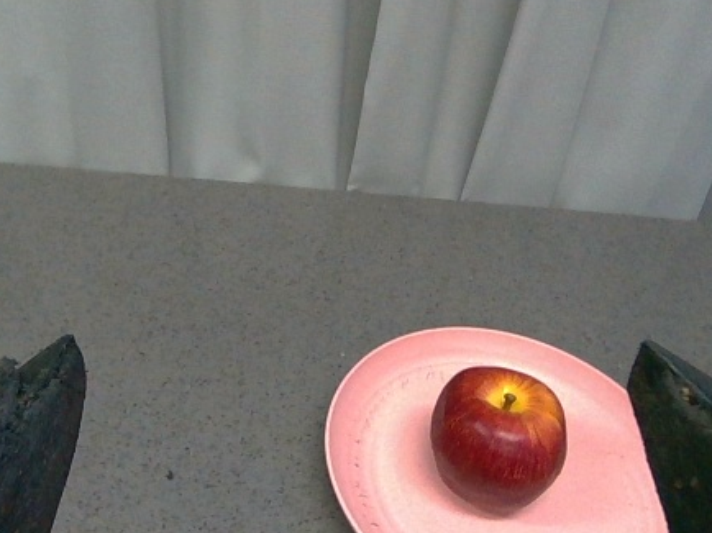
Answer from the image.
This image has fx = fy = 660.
Input: Hit the apple sideways toward the nearest side edge of the frame. Which way is that, left or right?
Output: Right
Input: If you swept your gaze across the photo from one side edge to the other, which edge, right or left, should you start from to reach the apple as late as possible?
Output: Left
